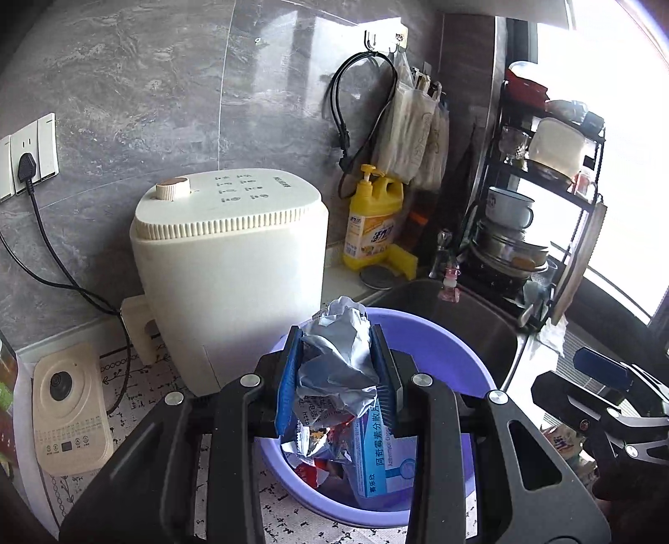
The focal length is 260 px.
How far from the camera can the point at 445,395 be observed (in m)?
0.067

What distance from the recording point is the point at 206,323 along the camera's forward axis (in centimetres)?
20.4

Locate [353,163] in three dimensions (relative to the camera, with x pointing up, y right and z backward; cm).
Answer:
(20.7, 3.8, -48.0)

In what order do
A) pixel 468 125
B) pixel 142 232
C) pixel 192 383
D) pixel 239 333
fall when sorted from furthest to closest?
pixel 468 125 → pixel 192 383 → pixel 239 333 → pixel 142 232

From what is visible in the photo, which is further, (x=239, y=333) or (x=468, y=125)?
(x=468, y=125)

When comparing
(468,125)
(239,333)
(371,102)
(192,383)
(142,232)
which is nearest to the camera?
(142,232)

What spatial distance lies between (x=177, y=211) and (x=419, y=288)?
57.0cm

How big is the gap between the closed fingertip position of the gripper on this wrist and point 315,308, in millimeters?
159

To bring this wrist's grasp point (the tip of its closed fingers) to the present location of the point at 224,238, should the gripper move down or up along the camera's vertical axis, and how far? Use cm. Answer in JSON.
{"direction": "up", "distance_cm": 5.6}

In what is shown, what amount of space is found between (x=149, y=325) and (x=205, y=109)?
31.5 centimetres

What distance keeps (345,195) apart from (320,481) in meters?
0.501

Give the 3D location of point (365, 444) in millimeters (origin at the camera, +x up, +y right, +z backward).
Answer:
(-157, 28, -190)

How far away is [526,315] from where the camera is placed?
44.3 centimetres

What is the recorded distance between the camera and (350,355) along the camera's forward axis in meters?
0.101

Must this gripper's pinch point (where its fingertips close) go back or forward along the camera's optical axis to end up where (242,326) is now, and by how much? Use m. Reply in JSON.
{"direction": "forward", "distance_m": 0.093}

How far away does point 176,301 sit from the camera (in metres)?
0.186

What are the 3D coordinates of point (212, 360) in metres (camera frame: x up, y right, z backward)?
(-0.093, -0.123, -0.228)

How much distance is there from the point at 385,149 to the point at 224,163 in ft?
1.064

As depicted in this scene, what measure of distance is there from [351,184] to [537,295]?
0.574 m

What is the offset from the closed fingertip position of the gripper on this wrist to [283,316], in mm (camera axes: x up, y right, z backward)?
(-13, -49, -116)

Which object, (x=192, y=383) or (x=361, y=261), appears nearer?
(x=192, y=383)

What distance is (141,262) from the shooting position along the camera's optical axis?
172 mm

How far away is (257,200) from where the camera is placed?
21.5 cm

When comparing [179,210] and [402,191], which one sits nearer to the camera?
[179,210]

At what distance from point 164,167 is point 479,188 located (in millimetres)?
714

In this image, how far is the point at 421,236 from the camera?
687mm

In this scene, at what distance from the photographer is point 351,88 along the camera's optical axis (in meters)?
0.424
